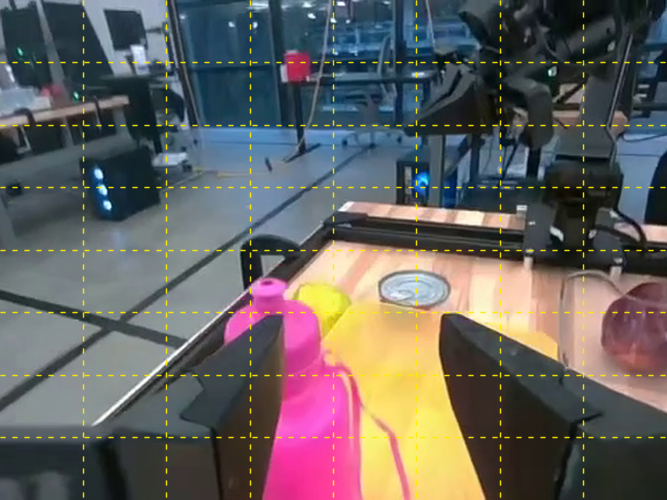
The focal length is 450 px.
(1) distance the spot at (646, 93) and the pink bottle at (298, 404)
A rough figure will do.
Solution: About 2503 mm, straight-line.
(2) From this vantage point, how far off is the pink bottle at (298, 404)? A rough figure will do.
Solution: About 223 mm from the camera.
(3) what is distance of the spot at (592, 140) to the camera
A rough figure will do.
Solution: 561 mm, roughly.
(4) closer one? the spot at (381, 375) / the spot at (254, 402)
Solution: The spot at (254, 402) is closest.
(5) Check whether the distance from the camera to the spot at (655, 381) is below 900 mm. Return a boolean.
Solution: True
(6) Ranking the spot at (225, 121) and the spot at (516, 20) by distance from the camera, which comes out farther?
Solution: My answer is the spot at (225, 121).
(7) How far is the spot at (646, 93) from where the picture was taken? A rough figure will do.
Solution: The depth is 2088 mm.
